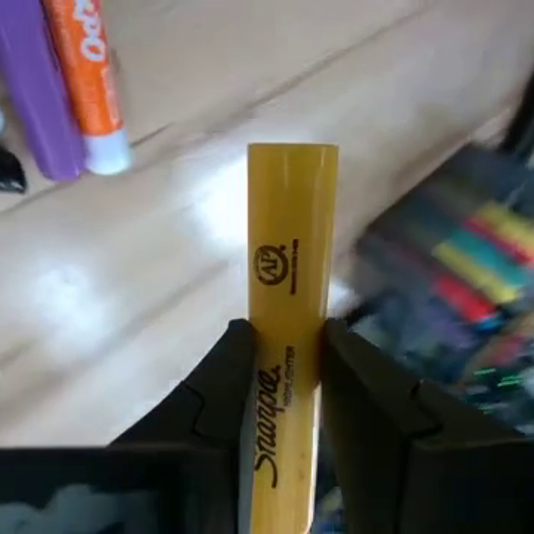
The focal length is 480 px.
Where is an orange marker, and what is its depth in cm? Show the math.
Position in the image: (85, 82)
Edge pixels: (68, 89), (113, 80)
Size in the image = √((113 - 68)² + (89 - 80)²) = 46 px
Actual size ≈ 1.5 cm
Distance = focal length · actual size / size in the image = 480 · 1.5 / 46 = 15.7 cm
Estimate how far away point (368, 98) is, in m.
0.310
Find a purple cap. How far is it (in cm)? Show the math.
Position in the image: (22, 34)
Edge pixels: (11, 94), (63, 77)
Size in the image = √((63 - 11)² + (94 - 77)²) = 55 px
Actual size ≈ 1.7 cm
Distance = focal length · actual size / size in the image = 480 · 1.7 / 55 = 14.8 cm
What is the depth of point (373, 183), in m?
0.395
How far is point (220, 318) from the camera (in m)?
0.370
